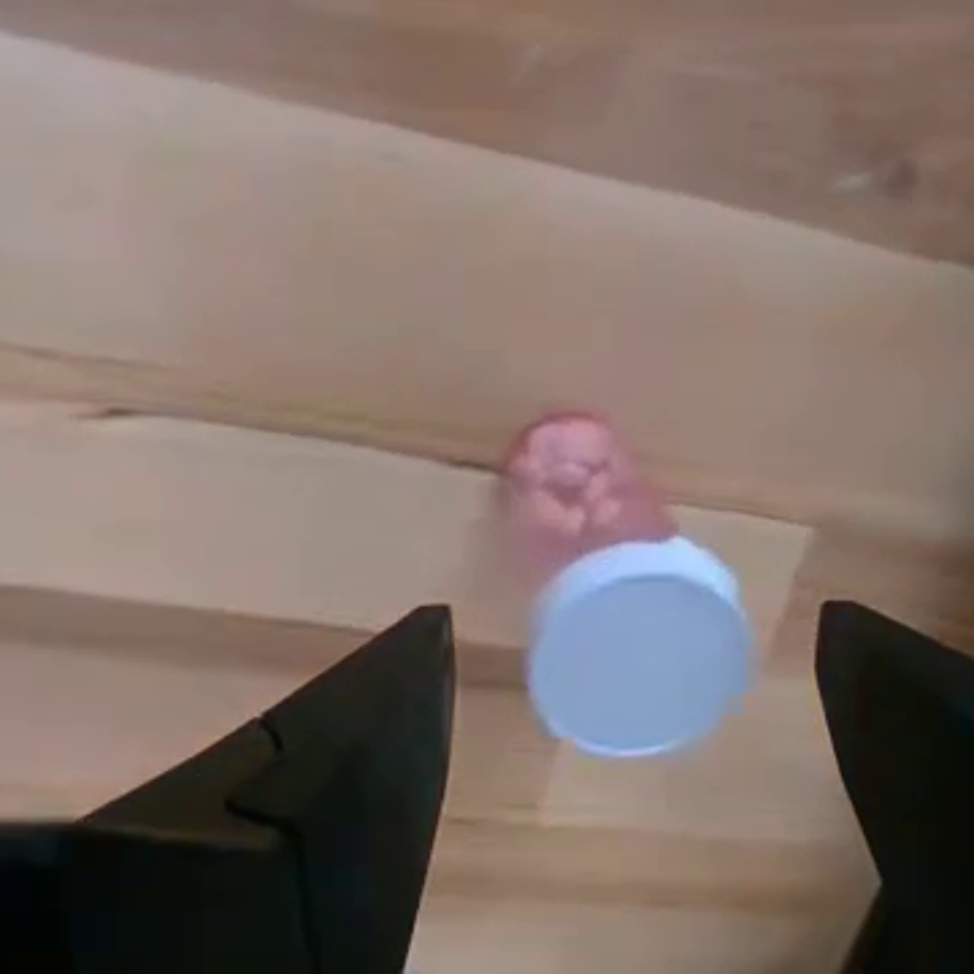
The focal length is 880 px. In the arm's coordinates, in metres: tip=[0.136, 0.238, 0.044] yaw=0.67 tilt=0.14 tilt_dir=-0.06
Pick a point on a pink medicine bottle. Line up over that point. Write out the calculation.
Pink medicine bottle: pixel (615, 623)
Spot straight below the gripper: (651, 636)
Gap right in the picture ~ -0.007 m
Gap up in the picture ~ 0.008 m
Picture right, in the arm's axes = (cos(yaw), sin(yaw)) = (cos(0.67), sin(0.67)) = (0.784, 0.621)
Picture up, in the arm's axes = (-sin(yaw), cos(yaw)) = (-0.621, 0.784)
Move = gap right * picture right + gap up * picture up = -0.007 * (0.784, 0.621) + 0.008 * (-0.621, 0.784) = (-0.010, 0.002) m
New position = tip + move = (0.136, 0.238) + (-0.010, 0.002) = (0.126, 0.240) m
Length of the move = sqrt((-0.010)**2 + 0.002**2) = 0.010 m
Lined up already (within 0.02 m)? 0.010 < 0.02, so yes
